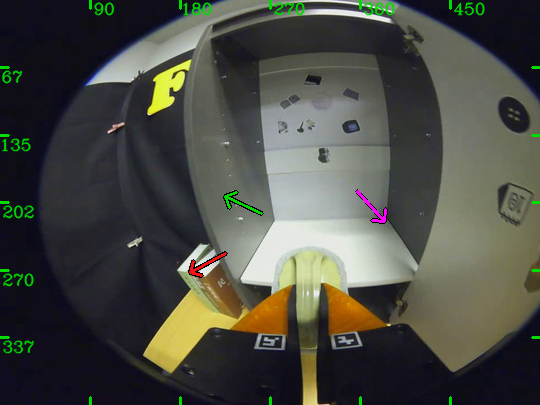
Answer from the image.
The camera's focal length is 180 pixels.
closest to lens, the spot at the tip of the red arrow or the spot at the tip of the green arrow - the spot at the tip of the green arrow
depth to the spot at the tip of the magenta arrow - 44.0 centimeters
